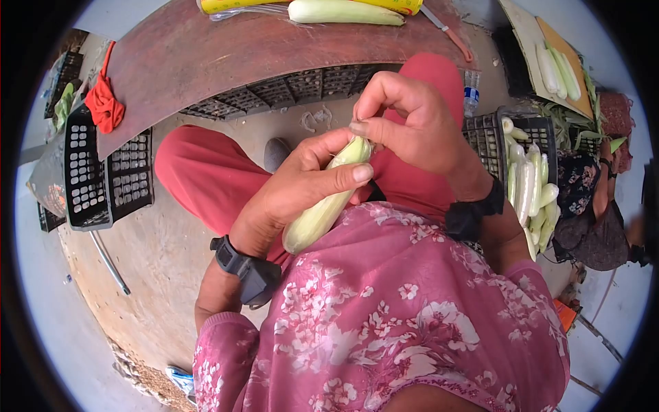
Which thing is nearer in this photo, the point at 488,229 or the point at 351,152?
the point at 351,152

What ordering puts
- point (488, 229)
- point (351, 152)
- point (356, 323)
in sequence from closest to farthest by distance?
point (356, 323)
point (351, 152)
point (488, 229)

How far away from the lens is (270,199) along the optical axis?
7.43 inches

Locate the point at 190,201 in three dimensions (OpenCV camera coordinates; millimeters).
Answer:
(-218, -16, 257)

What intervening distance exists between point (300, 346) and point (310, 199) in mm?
130

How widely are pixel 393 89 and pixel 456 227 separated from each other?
0.160 m

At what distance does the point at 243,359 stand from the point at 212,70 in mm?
453

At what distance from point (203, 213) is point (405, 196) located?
13.07 inches

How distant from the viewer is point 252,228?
0.208 meters

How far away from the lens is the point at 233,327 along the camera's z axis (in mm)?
200

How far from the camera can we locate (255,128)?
582mm

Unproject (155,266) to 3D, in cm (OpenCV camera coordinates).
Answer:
(-84.8, 25.1, 68.3)

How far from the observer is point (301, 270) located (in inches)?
8.56

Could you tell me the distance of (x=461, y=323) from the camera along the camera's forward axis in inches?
4.90

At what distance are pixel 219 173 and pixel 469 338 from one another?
0.348 meters

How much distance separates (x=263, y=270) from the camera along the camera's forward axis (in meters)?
0.207

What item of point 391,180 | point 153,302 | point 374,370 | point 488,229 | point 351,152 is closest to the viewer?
point 374,370

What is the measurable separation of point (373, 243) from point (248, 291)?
0.499 ft

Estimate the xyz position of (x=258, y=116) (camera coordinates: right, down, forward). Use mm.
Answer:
(-246, -295, 574)

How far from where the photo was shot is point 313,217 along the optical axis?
23.4 cm

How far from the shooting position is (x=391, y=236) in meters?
0.230

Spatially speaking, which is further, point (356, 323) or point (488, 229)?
point (488, 229)

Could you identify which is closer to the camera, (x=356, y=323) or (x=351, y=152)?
(x=356, y=323)
